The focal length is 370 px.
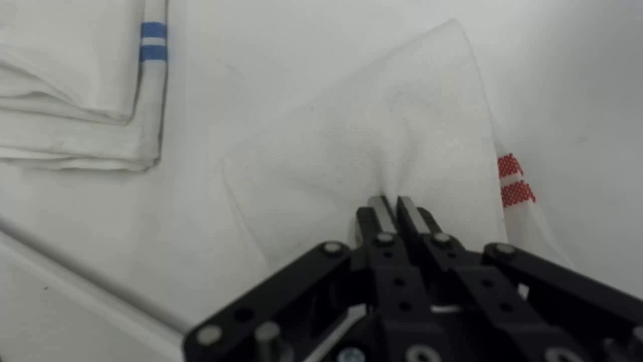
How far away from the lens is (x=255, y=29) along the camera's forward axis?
0.238 metres

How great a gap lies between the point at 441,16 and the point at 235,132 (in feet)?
0.472

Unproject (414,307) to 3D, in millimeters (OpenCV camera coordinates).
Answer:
(22, 30, 89)

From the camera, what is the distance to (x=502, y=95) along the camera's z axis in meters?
0.197

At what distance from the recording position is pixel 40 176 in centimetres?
30.6

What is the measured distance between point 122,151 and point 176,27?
0.307ft

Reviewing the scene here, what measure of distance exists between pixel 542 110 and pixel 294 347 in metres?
0.175

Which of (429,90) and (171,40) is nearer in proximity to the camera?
(429,90)

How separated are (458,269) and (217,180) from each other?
7.39 inches

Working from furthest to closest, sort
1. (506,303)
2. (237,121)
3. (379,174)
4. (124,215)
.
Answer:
(124,215) → (237,121) → (379,174) → (506,303)

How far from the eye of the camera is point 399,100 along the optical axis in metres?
0.174

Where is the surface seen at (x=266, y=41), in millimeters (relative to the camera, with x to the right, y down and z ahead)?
(-36, -90, 236)

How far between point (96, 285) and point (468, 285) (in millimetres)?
303

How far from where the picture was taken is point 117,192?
0.283 meters

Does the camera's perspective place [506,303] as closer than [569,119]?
Yes

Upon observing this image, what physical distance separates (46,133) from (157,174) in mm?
83

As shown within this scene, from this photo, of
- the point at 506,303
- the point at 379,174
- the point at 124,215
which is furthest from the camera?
the point at 124,215

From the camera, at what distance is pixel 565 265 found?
189mm

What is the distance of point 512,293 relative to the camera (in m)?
0.095

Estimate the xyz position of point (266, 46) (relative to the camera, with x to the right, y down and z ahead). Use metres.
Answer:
(-0.036, -0.087, 0.236)

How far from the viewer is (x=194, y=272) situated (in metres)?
0.267

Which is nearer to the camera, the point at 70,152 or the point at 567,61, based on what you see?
the point at 567,61

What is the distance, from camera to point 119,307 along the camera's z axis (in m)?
0.286
